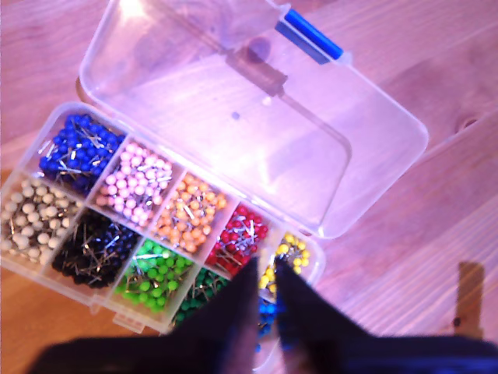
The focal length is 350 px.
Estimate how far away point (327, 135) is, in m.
0.18
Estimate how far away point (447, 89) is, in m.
0.20
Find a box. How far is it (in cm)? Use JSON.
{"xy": [292, 138], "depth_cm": 17.4}
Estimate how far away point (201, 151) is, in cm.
15.9
